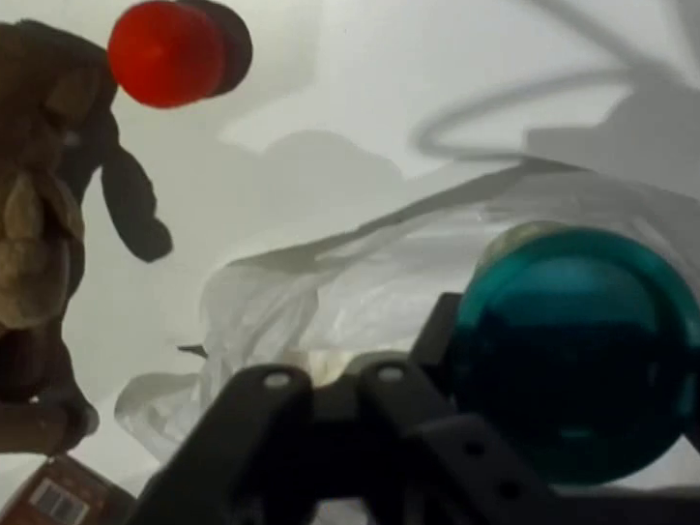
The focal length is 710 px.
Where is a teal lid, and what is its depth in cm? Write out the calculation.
Pixel: (579, 335)
Edge pixels: (482, 269), (682, 432)
Apparent size = √((682 - 482)² + (432 - 269)²) = 258 px
True size ≈ 5.2 cm
Distance from the camera = focal length × true size / apparent size = 710 × 5.2 / 258 = 14.3 cm
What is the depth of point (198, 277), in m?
0.358
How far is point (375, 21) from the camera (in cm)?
30.2
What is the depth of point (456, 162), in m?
0.328
